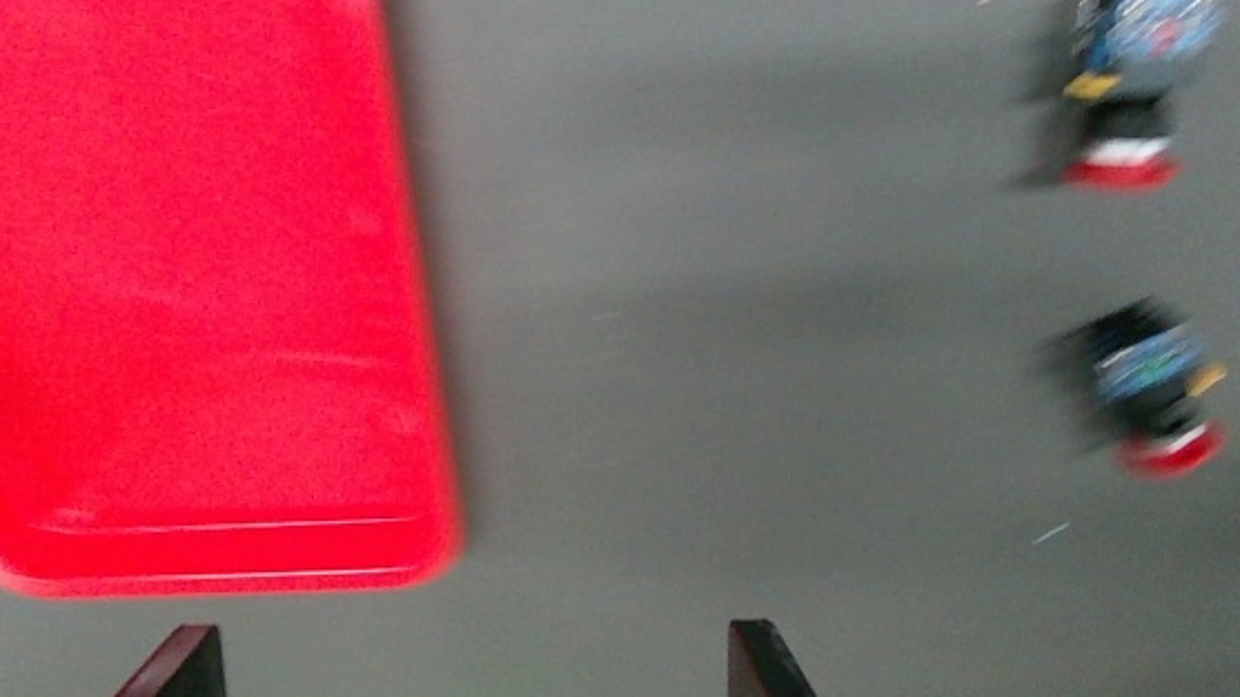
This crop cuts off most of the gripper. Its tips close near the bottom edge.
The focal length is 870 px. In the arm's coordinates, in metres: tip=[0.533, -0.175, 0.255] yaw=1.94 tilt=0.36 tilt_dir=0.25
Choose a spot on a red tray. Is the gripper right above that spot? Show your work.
Red tray: at (128, 232)
Going straight down, the gripper lands at: (533, 242)
Error right in the image ≈ -0.189 m
Error up in the image ≈ 0.007 m
Image right, in the arm's axes = (cos(yaw), sin(yaw)) = (cos(1.94), sin(1.94)) = (-0.361, 0.933)
Image up, in the arm's axes = (-sin(yaw), cos(yaw)) = (-0.933, -0.361)
Move = error right * image right + error up * image up = -0.189 * (-0.361, 0.933) + 0.007 * (-0.933, -0.361) = (0.062, -0.179) m
Target = tip + move = (0.533, -0.175) + (0.062, -0.179) = (0.595, -0.354) m
Length of the move = sqrt(0.062^2 + (-0.179)^2) = 0.189 m
Lined up (within 0.02 m)? 0.189 >= 0.02, so no
